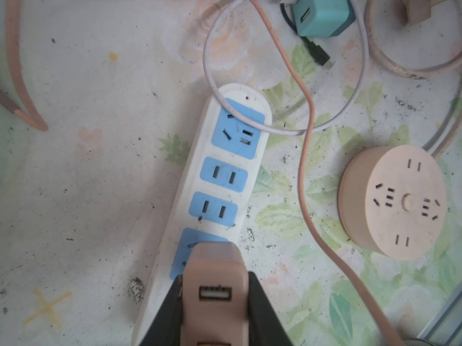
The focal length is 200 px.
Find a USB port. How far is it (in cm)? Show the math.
Location: (209, 293)
Edges: (199, 293), (231, 293)
Size in the image = 231 - 199 = 32 px
Actual size ≈ 1.2 cm
Distance = focal length · actual size / size in the image = 200 · 1.2 / 32 = 7.5 cm
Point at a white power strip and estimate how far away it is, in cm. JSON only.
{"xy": [207, 216], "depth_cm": 14.1}
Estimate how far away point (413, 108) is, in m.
0.23
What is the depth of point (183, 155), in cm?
16.5
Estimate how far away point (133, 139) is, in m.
0.16
